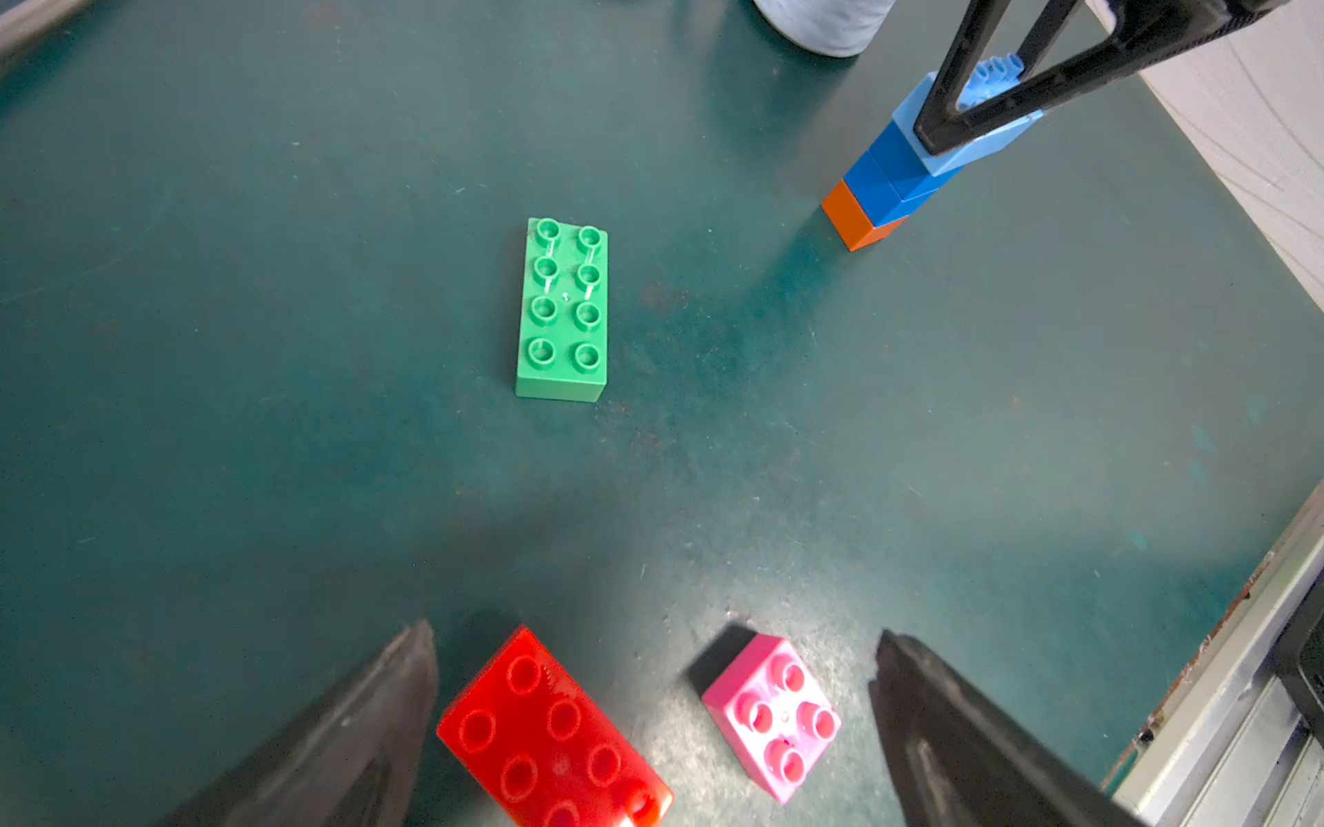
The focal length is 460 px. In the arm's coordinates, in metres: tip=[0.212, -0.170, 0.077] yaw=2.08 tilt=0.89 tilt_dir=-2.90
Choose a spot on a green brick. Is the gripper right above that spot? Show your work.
Green brick: pixel (561, 307)
Going straight down, the gripper lands at: (595, 640)
Gap right in the picture ≈ -0.021 m
Gap up in the picture ≈ 0.107 m
Picture right, in the arm's axes = (cos(yaw), sin(yaw)) = (cos(2.08), sin(2.08)) = (-0.487, 0.873)
Picture up, in the arm's axes = (-sin(yaw), cos(yaw)) = (-0.873, -0.487)
Move = gap right × picture right + gap up × picture up = -0.021 × (-0.487, 0.873) + 0.107 × (-0.873, -0.487) = (-0.083, -0.070) m
New position = tip + move = (0.212, -0.170) + (-0.083, -0.070) = (0.129, -0.240) m
Length of the move = √((-0.083)² + (-0.070)²) = 0.109 m
Lined up (within 0.02 m)? 0.109 ≥ 0.02, so no
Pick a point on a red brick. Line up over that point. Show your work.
Red brick: pixel (552, 730)
Going straight down, the gripper lands at: (595, 640)
Gap right in the picture ≈ -0.015 m
Gap up in the picture ≈ -0.018 m
Picture right, in the arm's axes = (cos(yaw), sin(yaw)) = (cos(2.08), sin(2.08)) = (-0.487, 0.873)
Picture up, in the arm's axes = (-sin(yaw), cos(yaw)) = (-0.873, -0.487)
Move = gap right × picture right + gap up × picture up = -0.015 × (-0.487, 0.873) + (-0.018) × (-0.873, -0.487) = (0.023, -0.004) m
New position = tip + move = (0.212, -0.170) + (0.023, -0.004) = (0.235, -0.174) m
Length of the move = √(0.023² + (-0.004)²) = 0.023 m
Lined up already (within 0.02 m)? 0.023 ≥ 0.02, so no
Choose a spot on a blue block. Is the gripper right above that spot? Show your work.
Blue block: pixel (889, 187)
Going straight down, the gripper lands at: (595, 640)
Gap right in the picture ≈ 0.127 m
Gap up in the picture ≈ 0.184 m
Picture right, in the arm's axes = (cos(yaw), sin(yaw)) = (cos(2.08), sin(2.08)) = (-0.487, 0.873)
Picture up, in the arm's axes = (-sin(yaw), cos(yaw)) = (-0.873, -0.487)
Move = gap right × picture right + gap up × picture up = 0.127 × (-0.487, 0.873) + 0.184 × (-0.873, -0.487) = (-0.222, 0.021) m
New position = tip + move = (0.212, -0.170) + (-0.222, 0.021) = (-0.010, -0.149) m
Length of the move = √((-0.222)² + 0.021²) = 0.223 m
Lined up (within 0.02 m)? 0.223 ≥ 0.02, so no
